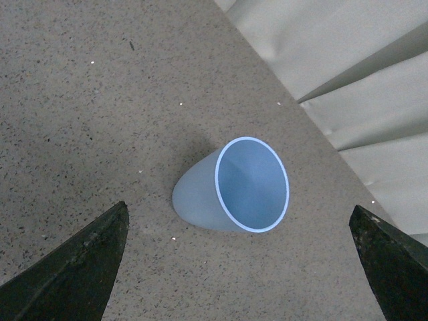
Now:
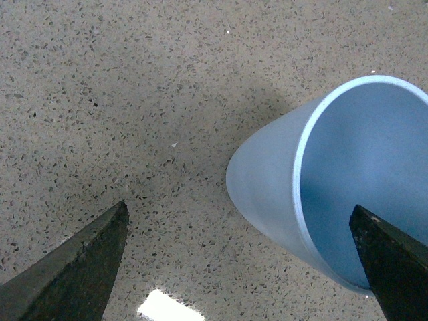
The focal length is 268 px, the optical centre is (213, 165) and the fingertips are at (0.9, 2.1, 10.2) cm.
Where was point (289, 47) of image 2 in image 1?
[217, 118]
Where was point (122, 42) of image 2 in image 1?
[113, 100]
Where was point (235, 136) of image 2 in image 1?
[180, 170]
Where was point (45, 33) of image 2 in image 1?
[63, 87]
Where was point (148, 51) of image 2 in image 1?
[129, 109]
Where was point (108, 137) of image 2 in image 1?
[97, 161]
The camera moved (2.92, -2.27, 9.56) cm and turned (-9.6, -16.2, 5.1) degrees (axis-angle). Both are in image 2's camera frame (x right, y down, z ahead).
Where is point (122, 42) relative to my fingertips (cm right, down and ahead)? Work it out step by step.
In image 1: (113, 100)
Lens distortion: small
With the camera's turn undone = (113, 100) rotated by (9.6, 16.2, -5.1) degrees = (183, 62)
Shift in x = 183 - 122 = 61 px
Pixels from centre = 183 - 213 = -30 px
Depth = (focal length · move right - pixels from centre · move ahead) / shift = (268 · 2.92 - (-30) · 9.56) / 61 = (782.56 - (-286.8)) / 61 = 1069.36 / 61 = 17.5 cm
Right of the camera = (x - centre x) · depth / focal length = (122 - 213) · 17.5 / 268 = -5.9 cm
Down from the camera = (y - centre y) · depth / focal length = (42 - 165) · 17.5 / 268 = -8.0 cm
Offset = (right, down, depth) - fingertips = (-5.9, -8.0, 17.5) - (0.9, 2.1, 10.2) = (-6.8, -10.1, 7.3) cm
Between the fingers? no
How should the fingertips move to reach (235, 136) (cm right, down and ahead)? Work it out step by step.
In image 1: (180, 170)
Lens distortion: small
With the camera's turn undone = (180, 170) rotated by (9.6, 16.2, -5.1) degrees = (255, 124)
Shift in x = 255 - 235 = 20 px
Pixels from centre = 255 - 213 = 42 px
Depth = (focal length · move right - pixels from centre · move ahead) / shift = (268 · 2.92 - 42 · 9.56) / 20 = (782.56 - 401.52) / 20 = 381.04 / 20 = 19.1 cm
Right of the camera = (x - centre x) · depth / focal length = (235 - 213) · 19.1 / 268 = 1.6 cm
Down from the camera = (y - centre y) · depth / focal length = (136 - 165) · 19.1 / 268 = -2.1 cm
Offset = (right, down, depth) - fingertips = (1.6, -2.1, 19.1) - (0.9, 2.1, 10.2) = (0.7, -4.2, 8.9) cm
Between the fingers? no
